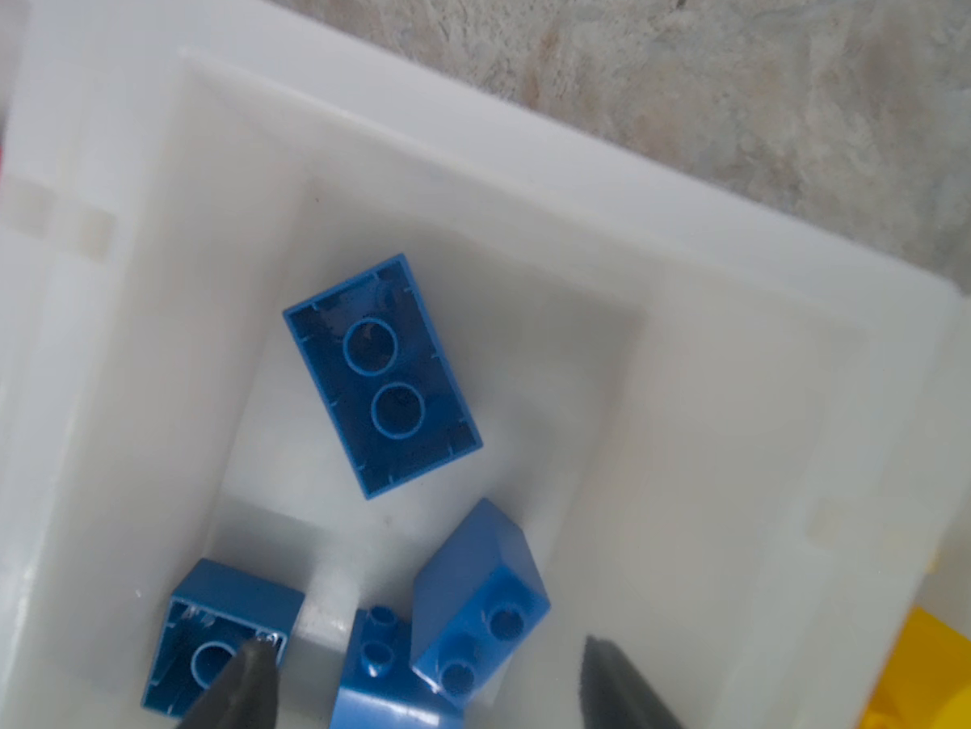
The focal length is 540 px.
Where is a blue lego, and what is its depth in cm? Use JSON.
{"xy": [369, 346], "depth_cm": 13.3}
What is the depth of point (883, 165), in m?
0.147
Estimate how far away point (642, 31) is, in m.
0.145
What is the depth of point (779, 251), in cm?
7.3
